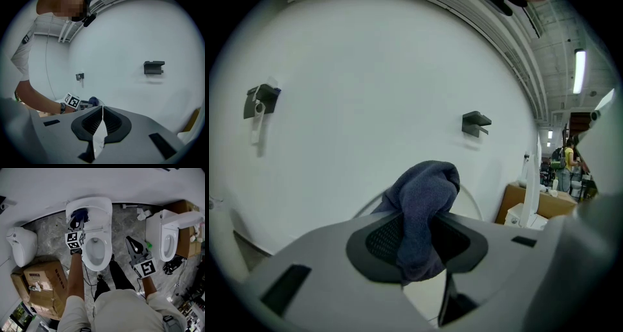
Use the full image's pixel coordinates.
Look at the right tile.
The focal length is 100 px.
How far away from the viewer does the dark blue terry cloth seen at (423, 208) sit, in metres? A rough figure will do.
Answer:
I'd estimate 0.08 m.
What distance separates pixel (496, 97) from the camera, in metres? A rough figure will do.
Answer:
Its depth is about 0.63 m.
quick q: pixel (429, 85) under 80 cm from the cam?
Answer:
Yes
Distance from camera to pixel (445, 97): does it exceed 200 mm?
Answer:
Yes
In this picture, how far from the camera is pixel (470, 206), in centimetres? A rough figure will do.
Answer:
62 cm.
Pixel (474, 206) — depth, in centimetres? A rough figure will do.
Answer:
The depth is 64 cm.
